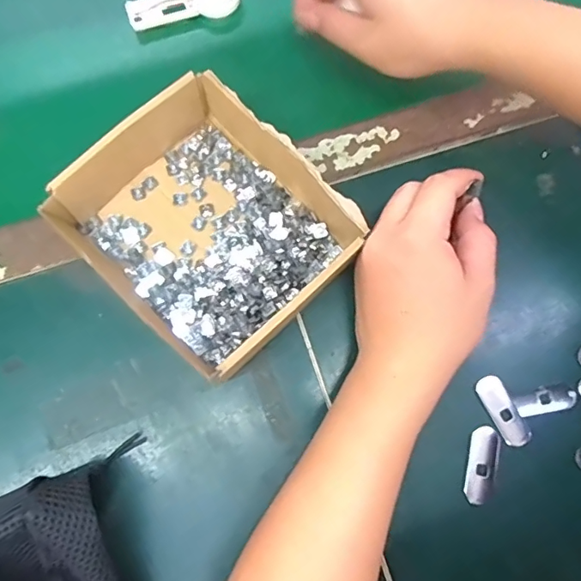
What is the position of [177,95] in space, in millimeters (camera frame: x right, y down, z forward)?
(-79, -136, 349)

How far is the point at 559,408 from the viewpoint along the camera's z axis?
35.2cm

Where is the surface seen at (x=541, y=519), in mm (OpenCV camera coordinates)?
(172, 157, 344)

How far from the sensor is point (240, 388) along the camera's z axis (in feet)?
1.151

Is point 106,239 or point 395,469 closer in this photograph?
point 395,469

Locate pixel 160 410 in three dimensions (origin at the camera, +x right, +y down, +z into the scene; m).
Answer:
(-0.090, 0.083, 0.346)

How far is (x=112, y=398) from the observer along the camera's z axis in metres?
0.347

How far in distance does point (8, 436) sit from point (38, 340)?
67 mm

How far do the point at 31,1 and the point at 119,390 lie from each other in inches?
13.65

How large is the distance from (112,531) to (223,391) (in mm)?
114

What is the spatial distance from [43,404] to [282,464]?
17.1 centimetres

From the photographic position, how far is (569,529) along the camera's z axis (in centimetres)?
34.1

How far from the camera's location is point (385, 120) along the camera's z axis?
400 mm

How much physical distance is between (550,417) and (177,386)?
0.261 metres

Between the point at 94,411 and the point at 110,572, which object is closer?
the point at 110,572

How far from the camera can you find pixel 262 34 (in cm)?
41.8

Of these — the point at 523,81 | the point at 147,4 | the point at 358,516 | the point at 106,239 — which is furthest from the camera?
the point at 147,4

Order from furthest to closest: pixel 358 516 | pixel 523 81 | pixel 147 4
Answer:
pixel 147 4 → pixel 523 81 → pixel 358 516

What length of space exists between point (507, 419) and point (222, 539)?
0.211 meters

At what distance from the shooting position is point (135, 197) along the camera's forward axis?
1.229ft

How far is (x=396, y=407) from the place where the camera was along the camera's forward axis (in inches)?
11.50

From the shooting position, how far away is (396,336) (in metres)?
0.298

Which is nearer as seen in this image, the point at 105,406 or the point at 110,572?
the point at 110,572
